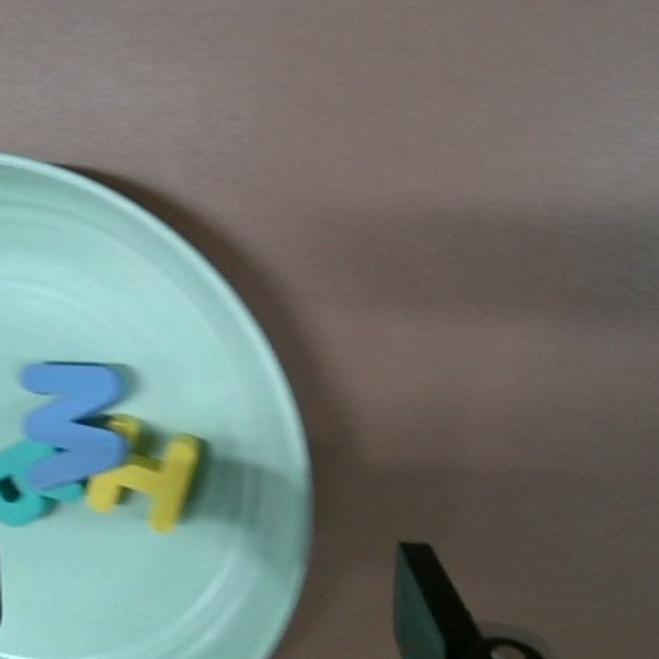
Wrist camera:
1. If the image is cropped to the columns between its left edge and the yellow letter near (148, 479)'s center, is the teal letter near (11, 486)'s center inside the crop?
Yes
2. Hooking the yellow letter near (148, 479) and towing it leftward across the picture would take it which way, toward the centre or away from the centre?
Away from the centre
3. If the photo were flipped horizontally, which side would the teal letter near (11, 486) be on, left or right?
Right
